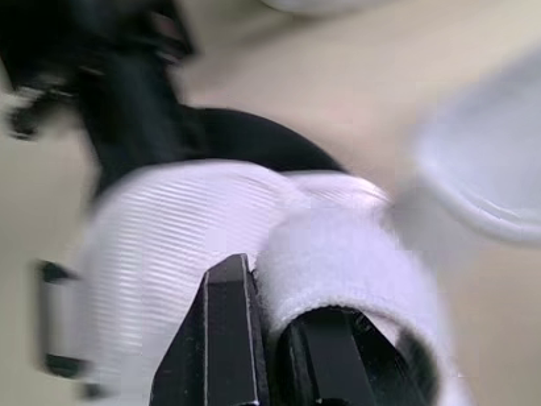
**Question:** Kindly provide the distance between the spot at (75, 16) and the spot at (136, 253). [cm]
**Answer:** 7.2 centimetres

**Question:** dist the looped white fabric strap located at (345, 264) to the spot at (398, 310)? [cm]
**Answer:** 1.0 centimetres

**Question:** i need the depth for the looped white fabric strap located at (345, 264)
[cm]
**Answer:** 7.9 centimetres

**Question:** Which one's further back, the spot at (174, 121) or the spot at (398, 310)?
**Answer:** the spot at (174, 121)

